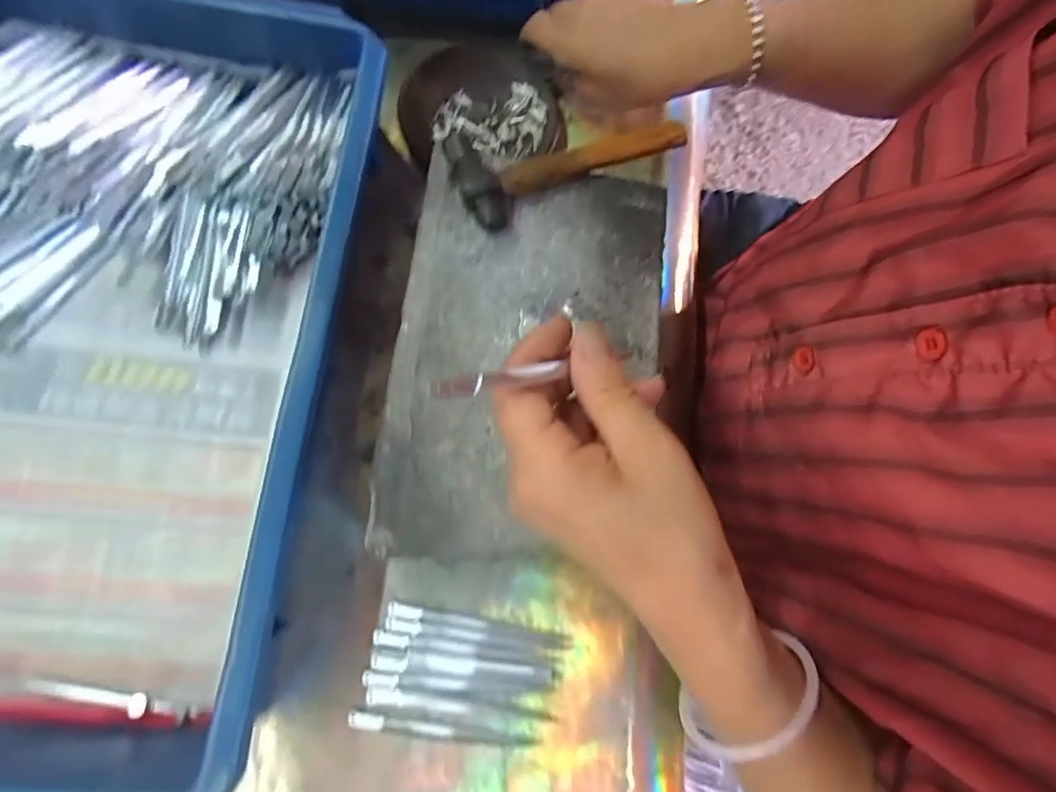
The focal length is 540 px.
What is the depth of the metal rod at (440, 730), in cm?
30.5
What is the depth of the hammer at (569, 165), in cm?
33.5
